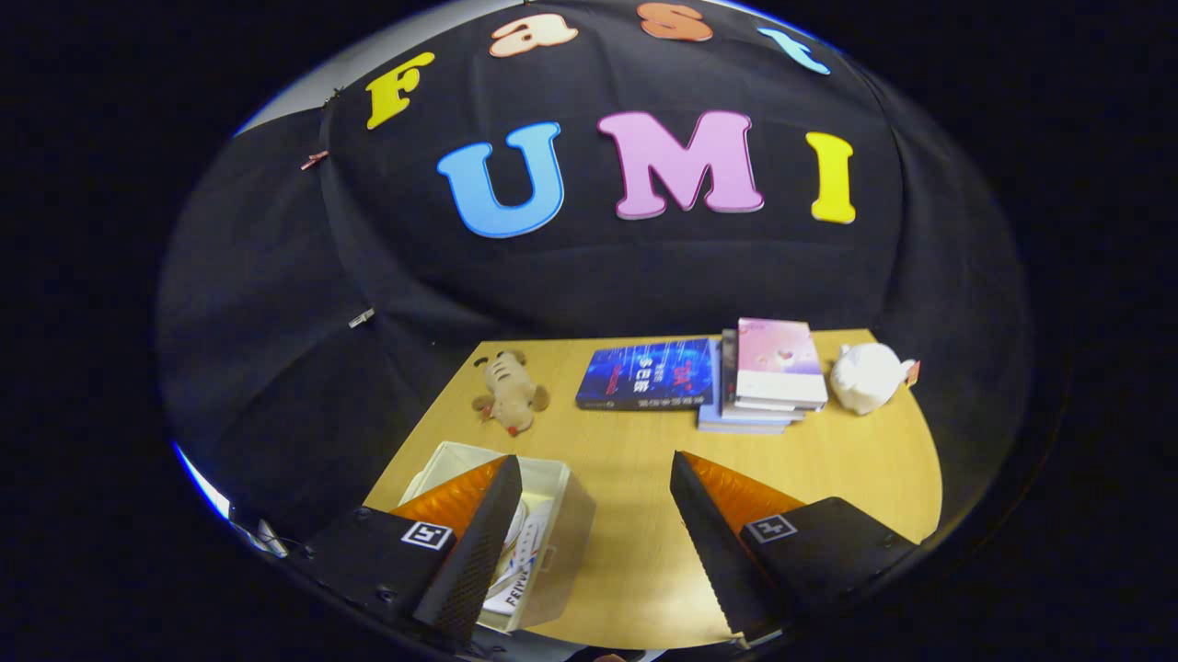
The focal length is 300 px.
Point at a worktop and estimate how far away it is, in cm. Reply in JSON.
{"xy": [644, 460], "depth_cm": 46.6}
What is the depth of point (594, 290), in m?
0.79
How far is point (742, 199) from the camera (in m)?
0.57
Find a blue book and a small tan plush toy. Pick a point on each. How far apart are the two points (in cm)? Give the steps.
Blue book: pixel (646, 374), depth ~ 58.0 cm
Small tan plush toy: pixel (509, 393), depth ~ 60.2 cm
Difference in the image plane ~ 28.3 cm
Depth difference = 60.2 - 58.0 = 2.2 cm
Total distance = sqrt(difference in the image plane**2 + depth difference**2) = sqrt(28.3**2 + 2.2**2) = 28.4 cm
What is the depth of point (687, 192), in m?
0.58
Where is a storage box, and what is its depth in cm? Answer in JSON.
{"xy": [565, 515], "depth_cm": 28.4}
